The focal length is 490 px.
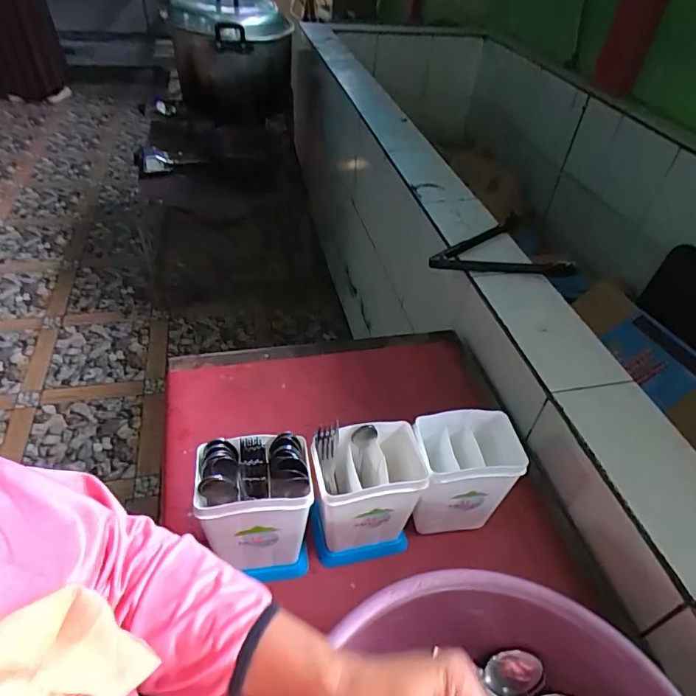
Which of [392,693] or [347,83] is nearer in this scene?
[392,693]

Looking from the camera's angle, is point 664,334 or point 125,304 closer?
point 664,334

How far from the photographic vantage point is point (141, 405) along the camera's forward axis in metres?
1.610

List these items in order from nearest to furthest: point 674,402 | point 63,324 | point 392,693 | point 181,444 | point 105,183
point 392,693 < point 181,444 < point 674,402 < point 63,324 < point 105,183

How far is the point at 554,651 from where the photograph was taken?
1.647 ft

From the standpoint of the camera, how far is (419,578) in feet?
1.669

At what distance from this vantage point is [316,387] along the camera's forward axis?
2.834ft

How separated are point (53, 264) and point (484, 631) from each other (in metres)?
2.158

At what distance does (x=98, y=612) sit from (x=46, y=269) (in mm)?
2136

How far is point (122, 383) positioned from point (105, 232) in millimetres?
886

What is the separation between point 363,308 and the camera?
1.826 metres

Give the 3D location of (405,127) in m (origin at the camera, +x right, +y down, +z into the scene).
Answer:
(0.202, -0.770, 1.713)

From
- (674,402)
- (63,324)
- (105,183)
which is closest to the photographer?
(674,402)

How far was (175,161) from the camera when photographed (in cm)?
176.0

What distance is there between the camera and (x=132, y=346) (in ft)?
5.963

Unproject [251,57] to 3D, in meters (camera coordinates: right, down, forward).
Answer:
(-0.327, -0.988, 1.667)

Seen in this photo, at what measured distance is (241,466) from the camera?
1.701 ft

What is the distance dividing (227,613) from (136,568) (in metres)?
0.073

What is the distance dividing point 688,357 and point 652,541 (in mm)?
971

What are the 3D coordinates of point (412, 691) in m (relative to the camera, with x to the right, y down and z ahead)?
(0.035, 0.187, 0.267)

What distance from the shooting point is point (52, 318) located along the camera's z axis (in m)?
1.861

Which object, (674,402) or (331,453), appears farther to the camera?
(674,402)

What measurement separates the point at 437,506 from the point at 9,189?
2.661 m
